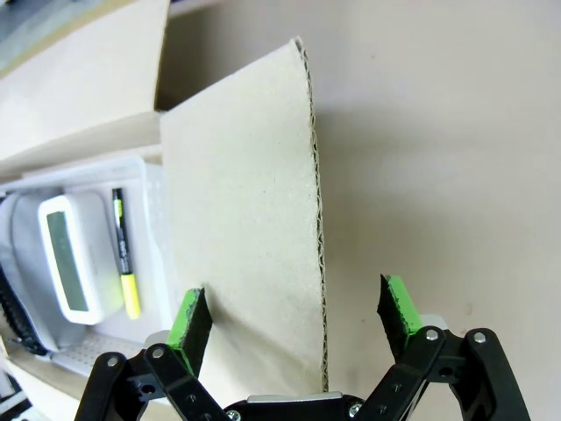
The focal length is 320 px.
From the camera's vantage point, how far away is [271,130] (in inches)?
4.49

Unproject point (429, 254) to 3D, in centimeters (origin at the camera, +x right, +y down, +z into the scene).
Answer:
(11.9, 3.0, 23.8)

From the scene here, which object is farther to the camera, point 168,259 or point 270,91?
point 168,259

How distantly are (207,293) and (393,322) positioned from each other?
8.6cm

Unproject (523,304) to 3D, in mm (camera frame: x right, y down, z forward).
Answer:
(217, 78, 219)

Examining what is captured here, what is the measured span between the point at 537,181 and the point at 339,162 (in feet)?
0.569

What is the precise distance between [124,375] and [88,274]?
225 mm

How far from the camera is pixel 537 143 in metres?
0.199

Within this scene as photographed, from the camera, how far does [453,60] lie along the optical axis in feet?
0.688

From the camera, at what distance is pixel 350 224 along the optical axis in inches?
9.87

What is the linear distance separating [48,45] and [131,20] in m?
0.103

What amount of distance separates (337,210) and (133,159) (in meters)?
0.187

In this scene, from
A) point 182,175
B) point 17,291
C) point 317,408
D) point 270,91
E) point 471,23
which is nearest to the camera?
point 317,408

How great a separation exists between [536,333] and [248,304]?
280 millimetres

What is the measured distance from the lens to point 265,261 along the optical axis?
0.122m

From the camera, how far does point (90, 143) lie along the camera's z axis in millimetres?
230

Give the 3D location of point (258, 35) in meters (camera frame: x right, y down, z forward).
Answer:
(-0.020, -0.158, 0.246)

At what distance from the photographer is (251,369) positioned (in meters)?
0.136

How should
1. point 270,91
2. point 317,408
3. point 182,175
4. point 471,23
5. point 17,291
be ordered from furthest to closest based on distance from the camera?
point 17,291
point 471,23
point 182,175
point 270,91
point 317,408

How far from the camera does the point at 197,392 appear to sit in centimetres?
7.8

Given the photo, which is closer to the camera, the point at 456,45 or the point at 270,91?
the point at 270,91

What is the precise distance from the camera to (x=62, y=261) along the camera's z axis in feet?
0.881

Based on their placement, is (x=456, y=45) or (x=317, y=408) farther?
(x=456, y=45)
